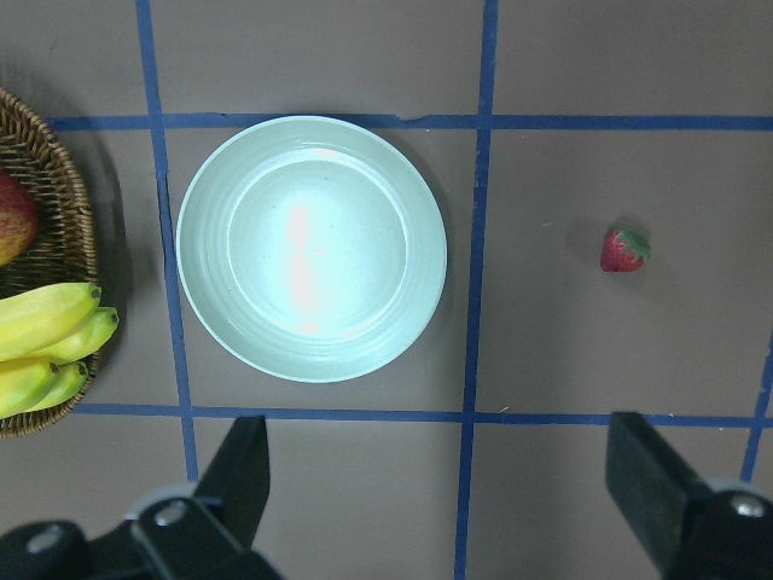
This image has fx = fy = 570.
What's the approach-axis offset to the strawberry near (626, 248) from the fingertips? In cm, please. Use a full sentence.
The approach-axis offset between the TCP and the strawberry near (626, 248) is 25.0cm.
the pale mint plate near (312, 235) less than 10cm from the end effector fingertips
no
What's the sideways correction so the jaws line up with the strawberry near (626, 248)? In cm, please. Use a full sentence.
The lateral move that lines the hand up with the strawberry near (626, 248) is 14.5cm to the right.
